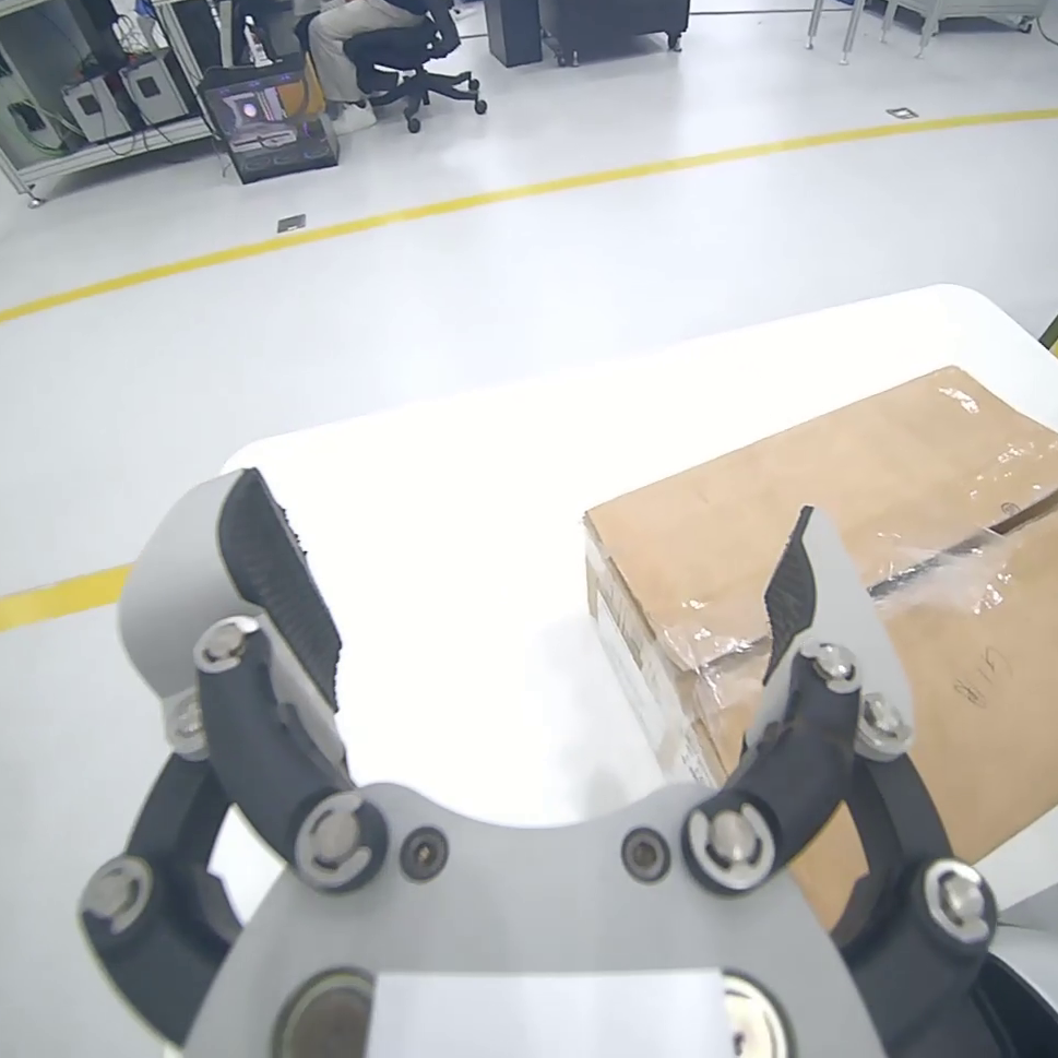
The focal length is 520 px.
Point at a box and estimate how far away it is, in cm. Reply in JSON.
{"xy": [1043, 636], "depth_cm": 26.6}
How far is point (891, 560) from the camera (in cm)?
29.4
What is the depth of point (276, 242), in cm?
209.1
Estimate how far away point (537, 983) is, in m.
0.051
